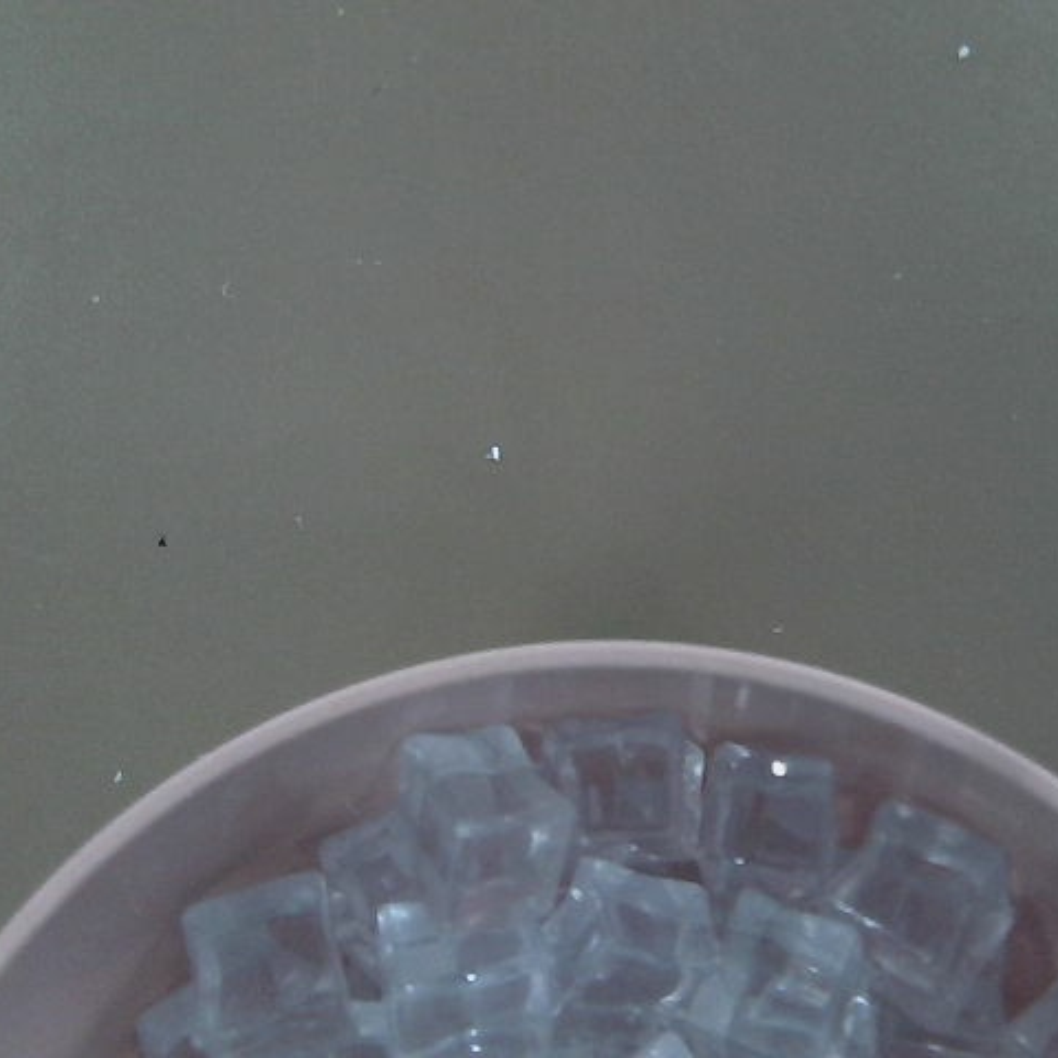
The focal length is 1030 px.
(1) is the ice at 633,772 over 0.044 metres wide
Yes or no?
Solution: no
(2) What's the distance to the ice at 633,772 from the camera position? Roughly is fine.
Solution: 17 centimetres
